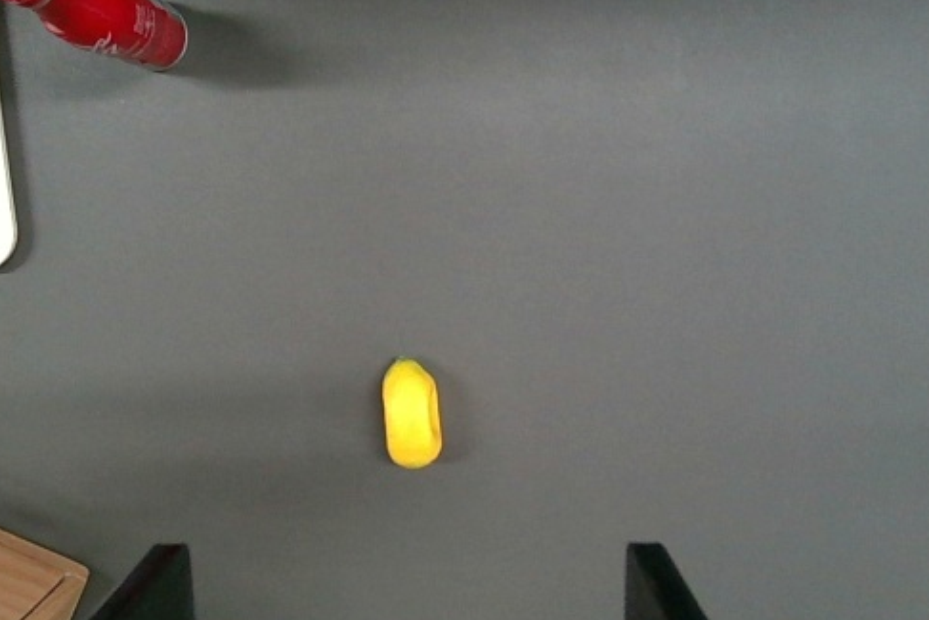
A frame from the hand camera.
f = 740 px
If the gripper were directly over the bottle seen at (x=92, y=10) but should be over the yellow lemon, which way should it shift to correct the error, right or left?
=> Right
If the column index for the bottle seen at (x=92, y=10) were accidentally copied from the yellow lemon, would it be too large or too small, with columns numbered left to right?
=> Too large
